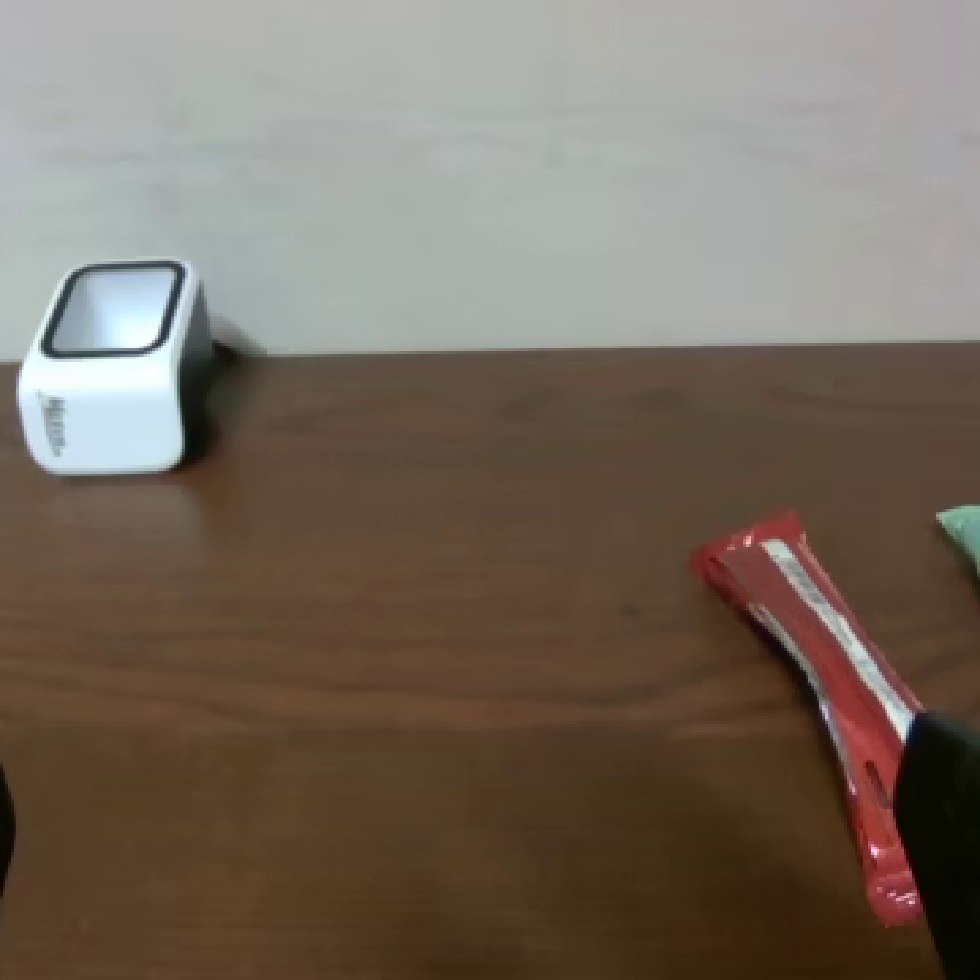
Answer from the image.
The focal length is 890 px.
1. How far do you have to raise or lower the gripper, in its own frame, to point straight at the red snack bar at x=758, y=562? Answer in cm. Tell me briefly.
Move 11 cm down.
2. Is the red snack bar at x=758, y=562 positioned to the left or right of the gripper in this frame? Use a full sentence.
The side of the gripper that the red snack bar at x=758, y=562 is on is the right.
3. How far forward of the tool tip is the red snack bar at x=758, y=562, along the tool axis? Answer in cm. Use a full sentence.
Moving straight along its axis, the tool tip reaches the level of the red snack bar at x=758, y=562 after 26 cm.
